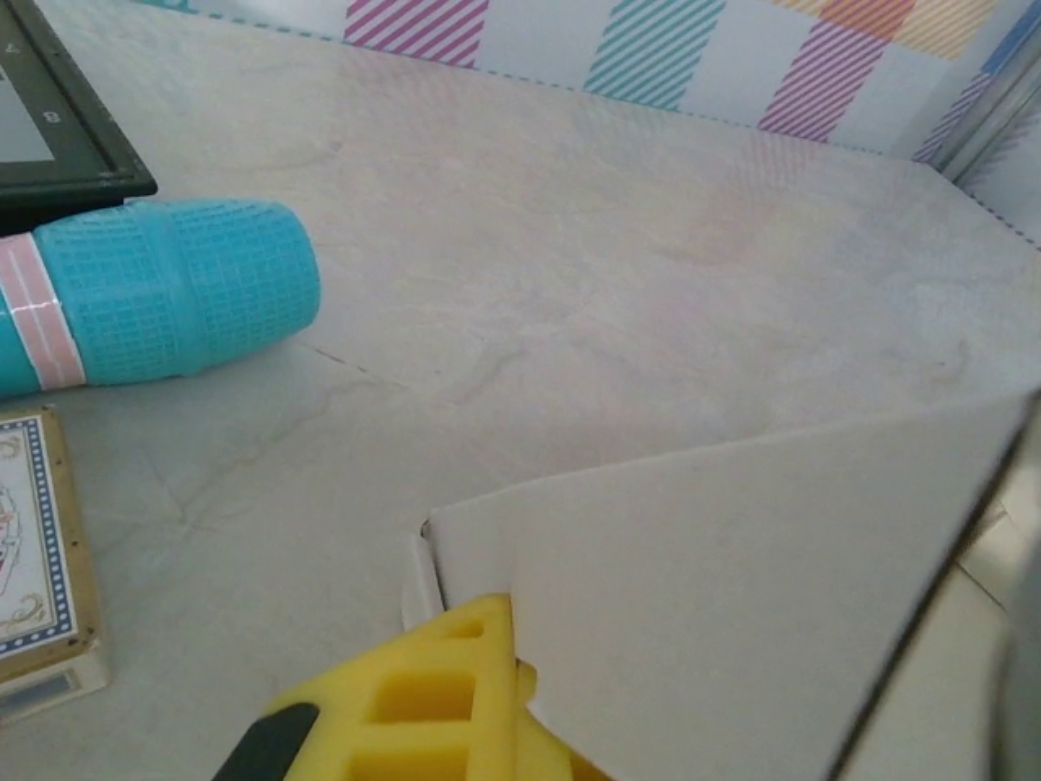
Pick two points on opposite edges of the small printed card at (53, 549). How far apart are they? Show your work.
Real size ≈ 5.9 cm
Edges: (53, 412), (53, 705)
Size in pixels = 705 - 412 = 293 px
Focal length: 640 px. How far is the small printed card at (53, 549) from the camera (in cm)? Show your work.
Distance from the camera = focal length * real size / size in pixels = 640 * 5.9 / 293 = 12.9 cm
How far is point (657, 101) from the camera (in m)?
0.497
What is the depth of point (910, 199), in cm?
51.3
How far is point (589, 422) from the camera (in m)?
0.217
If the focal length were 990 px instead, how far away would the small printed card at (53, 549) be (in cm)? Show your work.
Distance from the camera = focal length * real size / size in pixels = 990 * 5.9 / 293 = 19.9 cm
